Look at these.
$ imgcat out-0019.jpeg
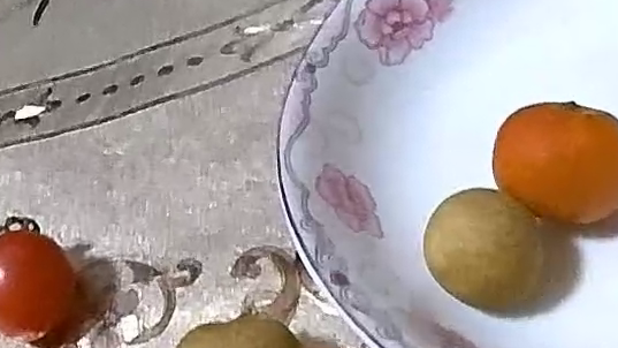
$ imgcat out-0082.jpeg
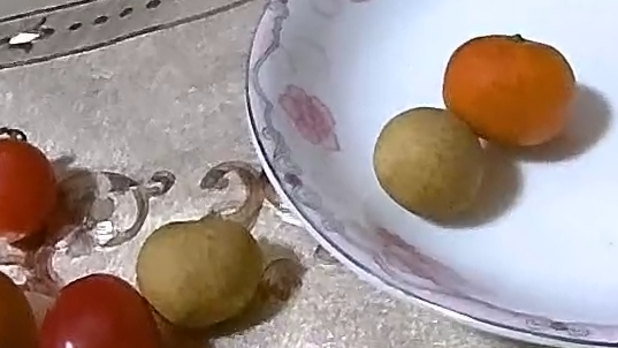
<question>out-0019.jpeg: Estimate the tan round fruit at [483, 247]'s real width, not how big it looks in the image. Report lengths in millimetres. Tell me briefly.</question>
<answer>Probably around 24 mm.</answer>
